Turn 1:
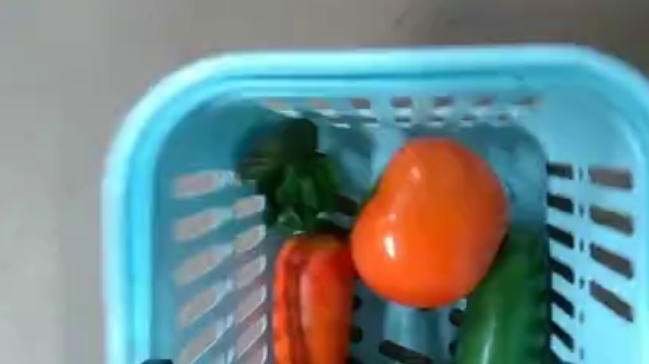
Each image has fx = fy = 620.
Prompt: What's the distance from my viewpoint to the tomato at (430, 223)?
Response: 27.9 centimetres.

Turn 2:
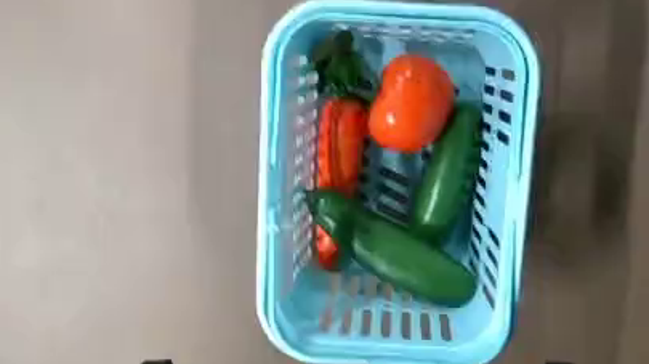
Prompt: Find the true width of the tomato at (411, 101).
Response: 6.7 centimetres.

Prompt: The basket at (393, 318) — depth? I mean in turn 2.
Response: 53.2 centimetres.

